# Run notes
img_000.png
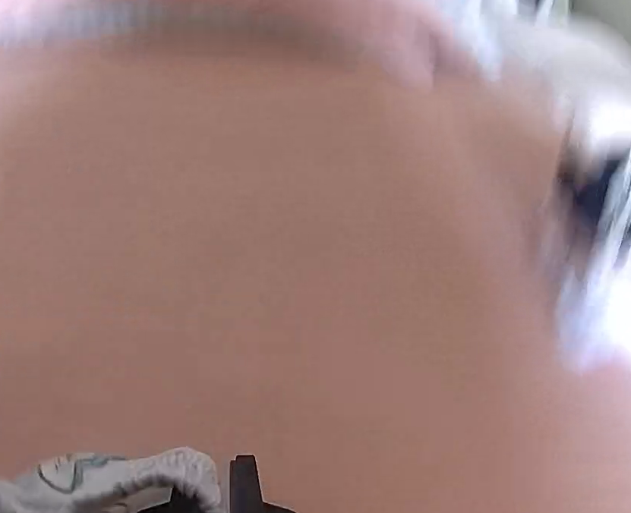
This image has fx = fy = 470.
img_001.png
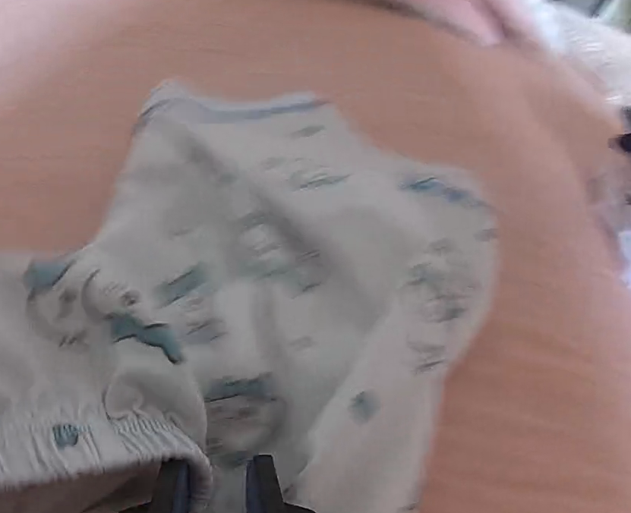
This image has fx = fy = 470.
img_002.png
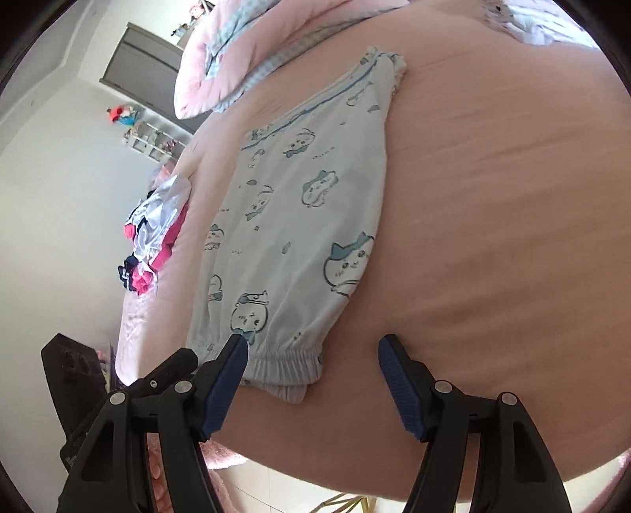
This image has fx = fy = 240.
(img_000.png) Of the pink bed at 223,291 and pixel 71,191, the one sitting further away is pixel 71,191.
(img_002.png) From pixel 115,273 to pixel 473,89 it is 240.3 cm.
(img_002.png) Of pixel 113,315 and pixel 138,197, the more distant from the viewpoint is pixel 138,197.
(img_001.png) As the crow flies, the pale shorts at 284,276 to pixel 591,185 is 34.1 cm.
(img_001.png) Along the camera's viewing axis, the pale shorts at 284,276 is 16.8 cm out.
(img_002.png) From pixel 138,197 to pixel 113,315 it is 112.6 cm.
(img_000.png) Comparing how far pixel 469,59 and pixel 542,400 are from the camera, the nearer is pixel 542,400.
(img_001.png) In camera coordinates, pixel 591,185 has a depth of 37.0 cm.
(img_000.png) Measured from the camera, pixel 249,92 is 53.1 cm away.
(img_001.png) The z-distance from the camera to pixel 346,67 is 41.8 cm.
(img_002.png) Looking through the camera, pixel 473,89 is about 13.7 cm away.
